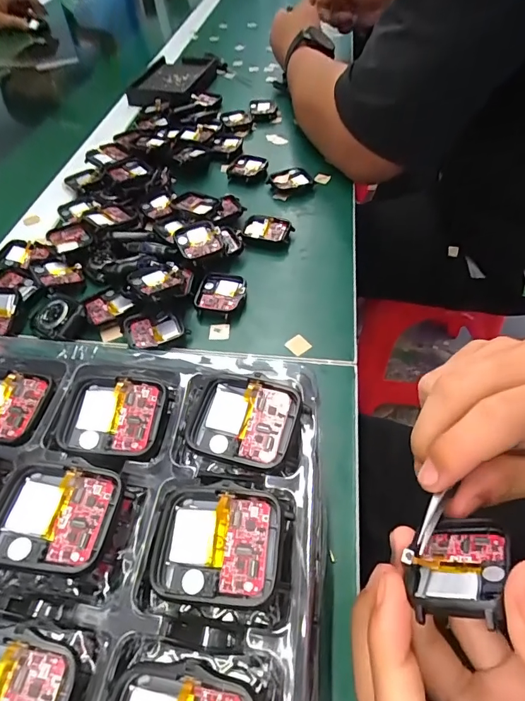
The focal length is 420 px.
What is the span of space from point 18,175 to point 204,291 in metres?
1.577

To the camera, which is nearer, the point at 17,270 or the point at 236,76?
the point at 17,270

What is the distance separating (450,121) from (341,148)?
0.103 metres

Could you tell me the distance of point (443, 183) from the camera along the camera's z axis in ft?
1.940

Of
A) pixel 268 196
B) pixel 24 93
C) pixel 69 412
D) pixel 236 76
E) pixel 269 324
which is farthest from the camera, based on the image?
pixel 24 93

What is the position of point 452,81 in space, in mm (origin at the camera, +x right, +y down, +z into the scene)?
(162, -230, 363)

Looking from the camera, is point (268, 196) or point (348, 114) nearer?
point (348, 114)

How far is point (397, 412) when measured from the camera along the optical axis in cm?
114.7

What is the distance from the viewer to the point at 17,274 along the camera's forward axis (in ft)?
1.196

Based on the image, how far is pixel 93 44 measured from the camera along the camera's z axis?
1419mm

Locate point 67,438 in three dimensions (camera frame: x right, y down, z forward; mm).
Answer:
(-81, 37, 177)

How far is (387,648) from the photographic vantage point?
0.145m

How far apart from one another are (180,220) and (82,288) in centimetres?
11.6

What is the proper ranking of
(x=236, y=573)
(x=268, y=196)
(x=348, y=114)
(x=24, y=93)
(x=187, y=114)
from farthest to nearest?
1. (x=24, y=93)
2. (x=187, y=114)
3. (x=268, y=196)
4. (x=348, y=114)
5. (x=236, y=573)

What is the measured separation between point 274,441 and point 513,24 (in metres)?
0.376

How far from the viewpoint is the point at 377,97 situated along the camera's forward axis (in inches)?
15.18

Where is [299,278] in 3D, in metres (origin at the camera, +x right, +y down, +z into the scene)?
(0.032, -0.063, 0.370)

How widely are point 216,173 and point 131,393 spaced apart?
1.227ft

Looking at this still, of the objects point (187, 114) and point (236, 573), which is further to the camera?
point (187, 114)

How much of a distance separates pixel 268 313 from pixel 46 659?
256 millimetres

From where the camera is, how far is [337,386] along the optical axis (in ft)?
0.968

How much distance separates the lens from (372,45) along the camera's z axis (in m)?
0.396

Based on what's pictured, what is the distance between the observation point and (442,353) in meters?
1.304
